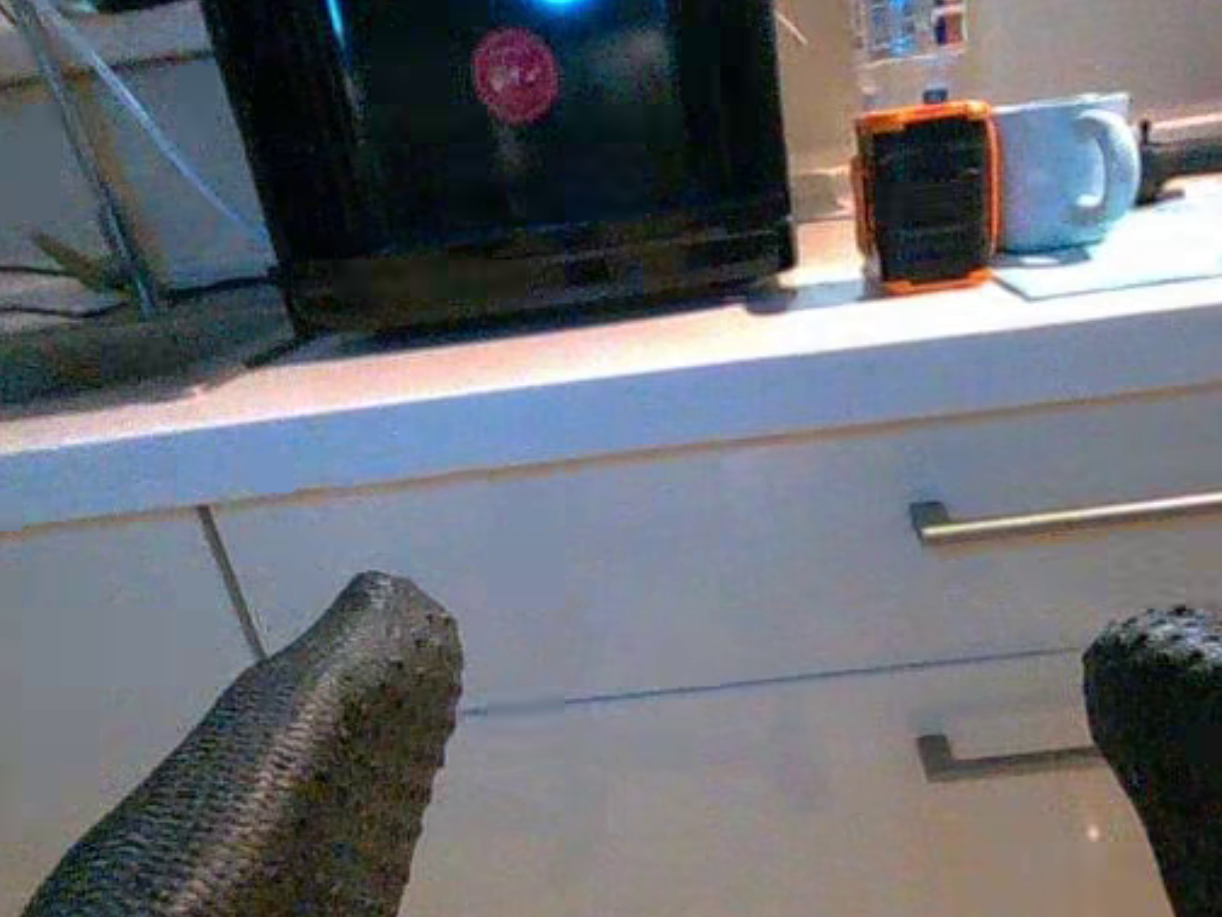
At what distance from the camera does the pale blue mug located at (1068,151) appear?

48.2 centimetres

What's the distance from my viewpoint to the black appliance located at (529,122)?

53.1 centimetres

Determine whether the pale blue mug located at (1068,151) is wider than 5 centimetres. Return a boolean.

true

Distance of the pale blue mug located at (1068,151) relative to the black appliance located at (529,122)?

28.4 centimetres

